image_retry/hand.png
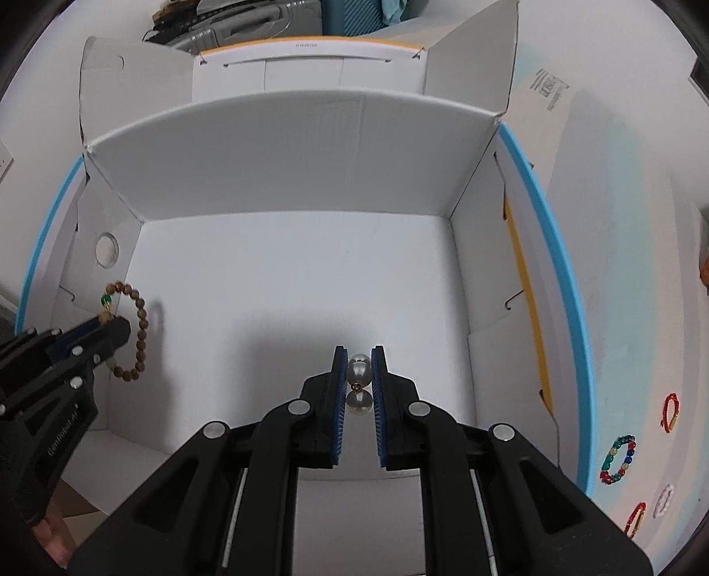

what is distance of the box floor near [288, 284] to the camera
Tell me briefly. Roughly 0.211 m.
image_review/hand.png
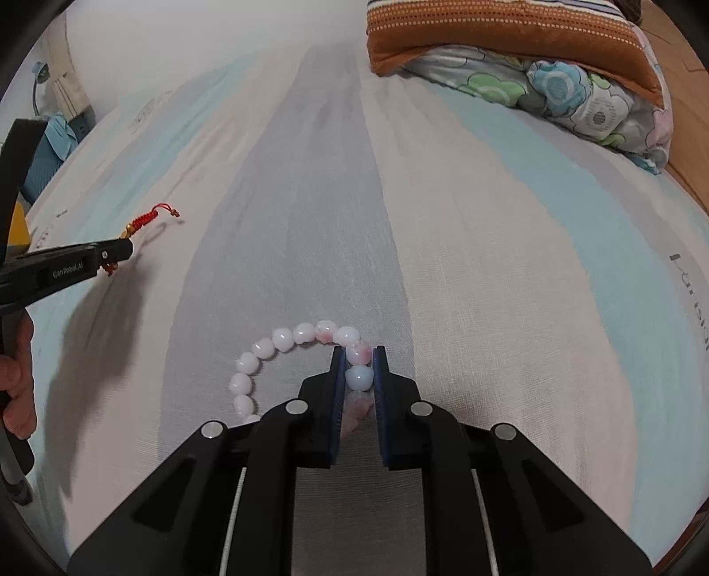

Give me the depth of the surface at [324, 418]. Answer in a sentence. The camera is 0.073 m from the surface at [324, 418].
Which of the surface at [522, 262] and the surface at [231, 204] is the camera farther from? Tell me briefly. The surface at [231, 204], by depth.
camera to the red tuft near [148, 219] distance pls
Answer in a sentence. The camera is 0.183 m from the red tuft near [148, 219].
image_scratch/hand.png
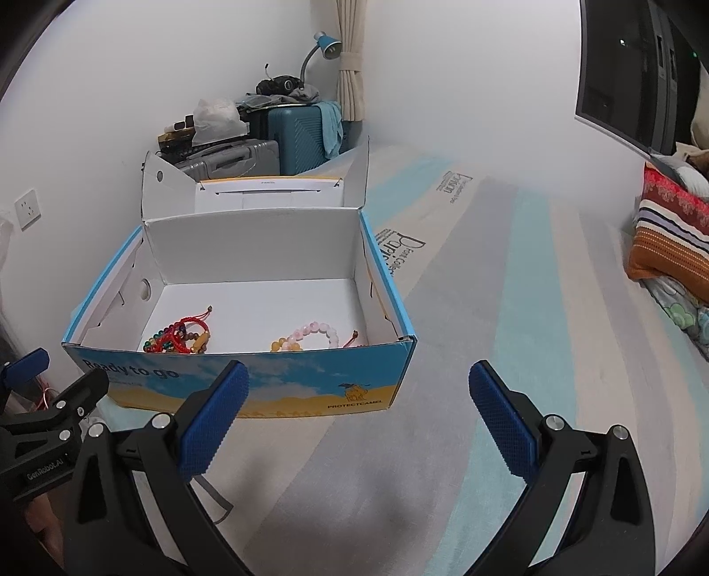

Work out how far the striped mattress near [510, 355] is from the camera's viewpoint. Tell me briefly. 0.336 m or so.
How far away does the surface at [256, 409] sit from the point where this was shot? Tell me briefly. 0.231 m from the camera.
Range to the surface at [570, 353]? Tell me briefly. About 0.338 m from the camera.
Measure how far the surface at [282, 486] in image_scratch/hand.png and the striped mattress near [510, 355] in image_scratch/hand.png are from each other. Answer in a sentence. My estimate is 0.327 m.
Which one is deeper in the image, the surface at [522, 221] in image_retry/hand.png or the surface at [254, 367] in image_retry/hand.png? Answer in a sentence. It would be the surface at [254, 367] in image_retry/hand.png.
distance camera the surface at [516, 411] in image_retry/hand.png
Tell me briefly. 0.130 m, roughly.
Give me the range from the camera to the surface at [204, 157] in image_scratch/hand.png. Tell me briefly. Looks like 0.641 m.
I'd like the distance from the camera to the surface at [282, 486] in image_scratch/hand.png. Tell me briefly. About 0.195 m from the camera.
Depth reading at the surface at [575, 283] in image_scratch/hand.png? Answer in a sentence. I'd estimate 0.512 m.
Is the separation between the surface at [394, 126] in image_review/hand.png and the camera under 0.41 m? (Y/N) Y.
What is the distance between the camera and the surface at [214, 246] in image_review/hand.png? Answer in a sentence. The surface at [214, 246] in image_review/hand.png sits about 0.183 m away.
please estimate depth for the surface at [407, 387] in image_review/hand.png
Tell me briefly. About 0.089 m from the camera.
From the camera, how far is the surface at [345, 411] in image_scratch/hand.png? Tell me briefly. Roughly 0.258 m from the viewpoint.
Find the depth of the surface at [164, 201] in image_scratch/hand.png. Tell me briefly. 0.364 m from the camera.
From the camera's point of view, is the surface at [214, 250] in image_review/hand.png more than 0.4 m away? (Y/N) N.
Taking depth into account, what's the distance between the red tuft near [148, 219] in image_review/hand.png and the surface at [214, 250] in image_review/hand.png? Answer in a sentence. My estimate is 0.089 m.
